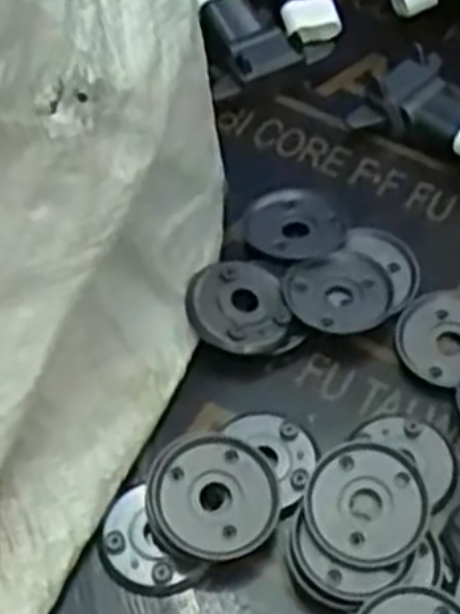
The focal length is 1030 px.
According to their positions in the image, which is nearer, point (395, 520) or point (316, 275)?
point (395, 520)

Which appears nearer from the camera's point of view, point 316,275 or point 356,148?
point 316,275

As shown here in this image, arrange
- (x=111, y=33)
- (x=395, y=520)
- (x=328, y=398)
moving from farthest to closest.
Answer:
(x=328, y=398) > (x=395, y=520) > (x=111, y=33)

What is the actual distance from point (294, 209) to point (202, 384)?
0.289 feet

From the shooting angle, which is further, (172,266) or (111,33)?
(172,266)

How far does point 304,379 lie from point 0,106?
0.16m

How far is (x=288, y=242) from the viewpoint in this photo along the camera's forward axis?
419 mm

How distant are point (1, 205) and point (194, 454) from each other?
106 mm

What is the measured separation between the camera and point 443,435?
379 millimetres

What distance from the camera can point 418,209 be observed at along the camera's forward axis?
43.6 centimetres

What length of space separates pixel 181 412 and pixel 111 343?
39mm

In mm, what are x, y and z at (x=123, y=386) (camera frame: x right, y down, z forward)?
(-39, 30, 387)

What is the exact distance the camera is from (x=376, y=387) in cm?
39.3

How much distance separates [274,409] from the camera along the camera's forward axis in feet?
1.26

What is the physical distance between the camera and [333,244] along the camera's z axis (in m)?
0.42

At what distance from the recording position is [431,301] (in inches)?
15.91

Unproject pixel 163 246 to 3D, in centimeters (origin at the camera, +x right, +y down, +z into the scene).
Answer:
(-2.4, -2.2, 39.0)

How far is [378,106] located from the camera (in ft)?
1.48

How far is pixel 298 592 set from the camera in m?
0.35

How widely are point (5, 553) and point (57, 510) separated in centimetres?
2.2

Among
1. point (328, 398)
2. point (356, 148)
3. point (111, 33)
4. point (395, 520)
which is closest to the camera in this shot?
point (111, 33)

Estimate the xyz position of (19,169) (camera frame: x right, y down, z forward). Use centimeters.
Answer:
(-6.0, -3.9, 30.6)

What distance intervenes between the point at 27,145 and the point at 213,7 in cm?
20.9
